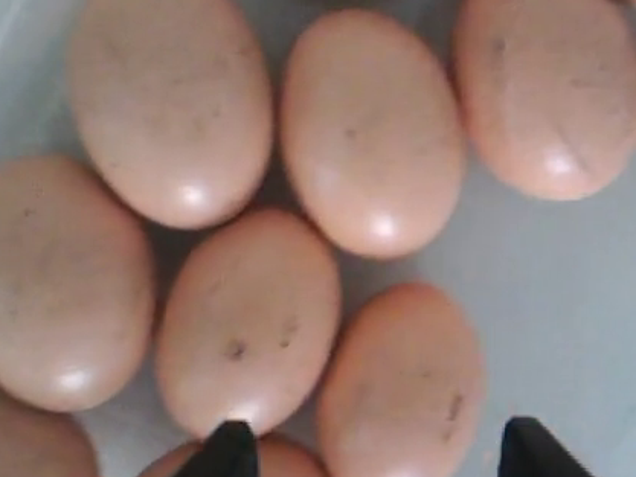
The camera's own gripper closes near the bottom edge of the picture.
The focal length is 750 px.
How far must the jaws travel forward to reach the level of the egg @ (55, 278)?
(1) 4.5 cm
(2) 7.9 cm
(1)

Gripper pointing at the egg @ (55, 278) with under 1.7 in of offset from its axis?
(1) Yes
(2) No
(2)

